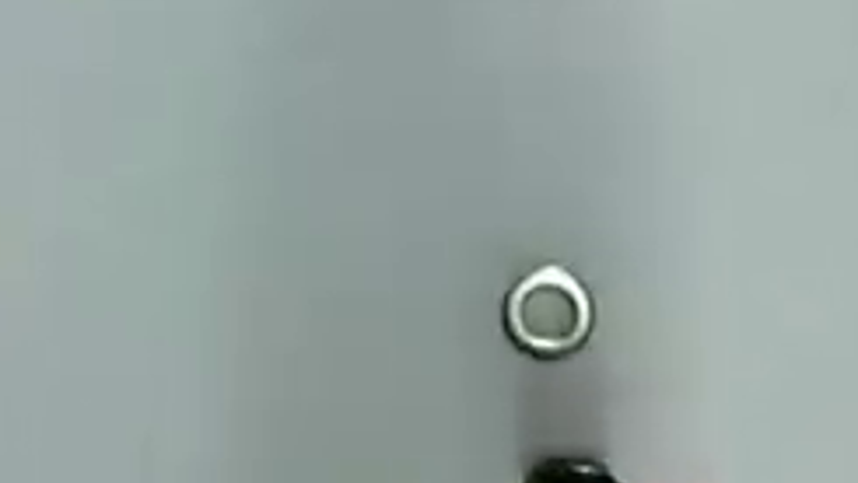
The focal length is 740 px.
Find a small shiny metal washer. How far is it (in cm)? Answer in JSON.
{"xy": [541, 337], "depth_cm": 15.4}
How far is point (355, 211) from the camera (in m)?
0.159
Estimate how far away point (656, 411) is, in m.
0.151
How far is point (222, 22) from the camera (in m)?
0.169
